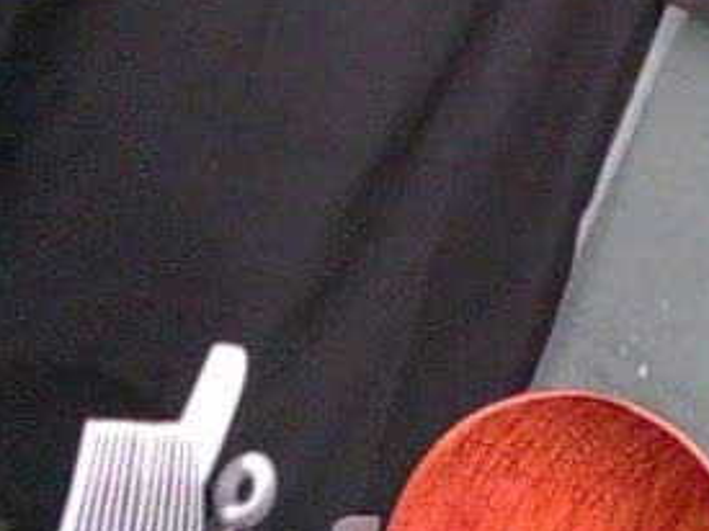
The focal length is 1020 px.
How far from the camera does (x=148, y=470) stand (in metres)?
0.266

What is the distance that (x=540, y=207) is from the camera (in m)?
0.882

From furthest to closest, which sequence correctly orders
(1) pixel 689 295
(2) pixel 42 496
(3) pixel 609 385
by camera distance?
1. (3) pixel 609 385
2. (1) pixel 689 295
3. (2) pixel 42 496

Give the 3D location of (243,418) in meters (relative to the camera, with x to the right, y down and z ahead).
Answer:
(-0.096, 0.135, 0.943)

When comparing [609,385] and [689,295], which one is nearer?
[689,295]

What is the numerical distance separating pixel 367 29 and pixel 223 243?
0.216m

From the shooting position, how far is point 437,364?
3.058 ft

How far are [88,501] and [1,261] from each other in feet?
1.982

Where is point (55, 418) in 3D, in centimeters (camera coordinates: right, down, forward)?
(-22.1, 11.3, 80.9)

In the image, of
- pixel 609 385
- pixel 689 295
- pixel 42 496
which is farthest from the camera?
pixel 609 385

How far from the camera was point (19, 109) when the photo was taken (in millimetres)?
774

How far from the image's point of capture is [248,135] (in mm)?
839

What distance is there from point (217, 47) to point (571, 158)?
31.3 cm

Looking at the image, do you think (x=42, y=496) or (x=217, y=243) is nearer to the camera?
(x=42, y=496)

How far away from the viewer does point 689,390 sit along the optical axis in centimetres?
79.3

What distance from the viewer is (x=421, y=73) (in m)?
0.850

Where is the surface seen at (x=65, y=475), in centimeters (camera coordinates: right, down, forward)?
(-19.6, 14.3, 74.5)

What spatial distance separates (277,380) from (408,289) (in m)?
0.142

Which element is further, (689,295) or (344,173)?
(344,173)

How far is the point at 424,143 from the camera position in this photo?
2.868 feet

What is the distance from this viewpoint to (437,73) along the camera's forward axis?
85.2 cm

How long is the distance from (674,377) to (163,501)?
622 mm

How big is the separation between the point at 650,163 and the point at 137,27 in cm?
43.8
